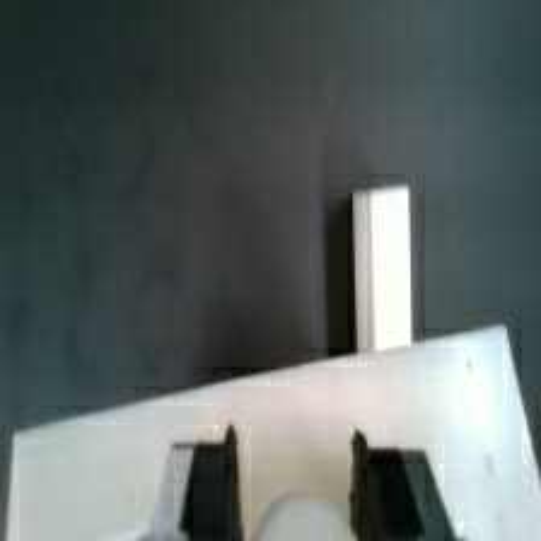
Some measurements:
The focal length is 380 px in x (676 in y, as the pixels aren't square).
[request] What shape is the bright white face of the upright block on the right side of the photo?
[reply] It is a long, narrow rectangle.
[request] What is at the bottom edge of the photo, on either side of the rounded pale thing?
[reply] They look like the dark fingers of a gripper.
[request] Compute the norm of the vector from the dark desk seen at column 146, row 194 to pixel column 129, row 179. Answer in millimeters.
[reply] Approximately 10 millimetres
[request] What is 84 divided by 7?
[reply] Twelve
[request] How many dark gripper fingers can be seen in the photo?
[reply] There are two dark gripper fingers.
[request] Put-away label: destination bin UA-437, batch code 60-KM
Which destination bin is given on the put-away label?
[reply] The destination bin is UA-437.
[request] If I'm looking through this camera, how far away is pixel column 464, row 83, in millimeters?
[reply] Approximately 233 millimetres
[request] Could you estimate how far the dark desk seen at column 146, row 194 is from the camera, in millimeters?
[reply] Approximately 215 millimetres
